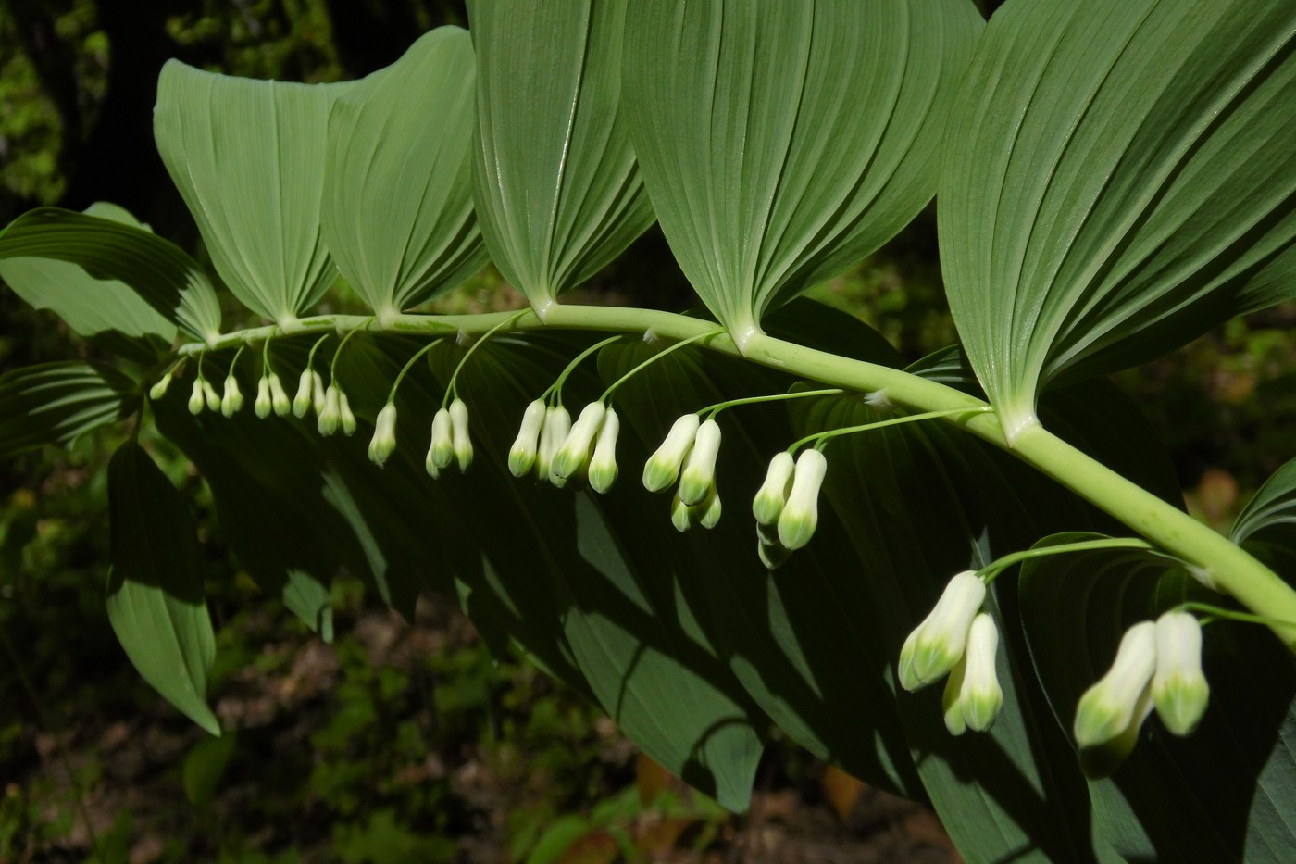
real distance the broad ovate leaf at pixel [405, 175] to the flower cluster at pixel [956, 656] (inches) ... 6.2
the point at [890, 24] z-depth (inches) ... 6.9
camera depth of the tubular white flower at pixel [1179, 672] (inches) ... 5.0
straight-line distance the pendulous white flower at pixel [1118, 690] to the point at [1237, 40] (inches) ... 3.2
